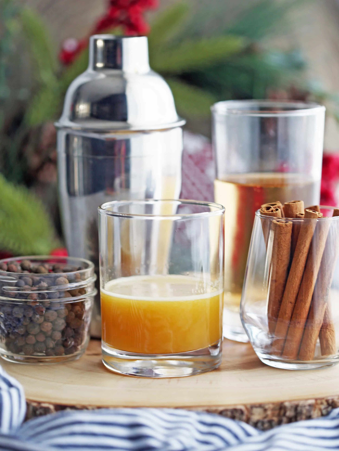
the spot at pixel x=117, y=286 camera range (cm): 55.9
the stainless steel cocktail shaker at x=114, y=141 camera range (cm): 59.3
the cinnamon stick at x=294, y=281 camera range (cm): 54.8
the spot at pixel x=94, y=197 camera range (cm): 60.4
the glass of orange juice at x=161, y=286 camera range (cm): 55.7
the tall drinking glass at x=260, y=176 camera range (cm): 61.4
